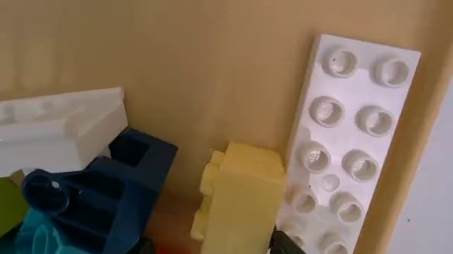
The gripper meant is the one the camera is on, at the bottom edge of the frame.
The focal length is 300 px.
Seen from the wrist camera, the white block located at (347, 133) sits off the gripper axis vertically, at 2.9cm up.
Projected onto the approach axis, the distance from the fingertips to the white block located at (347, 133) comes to 2.4cm.
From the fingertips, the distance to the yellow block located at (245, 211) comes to 1.7cm.
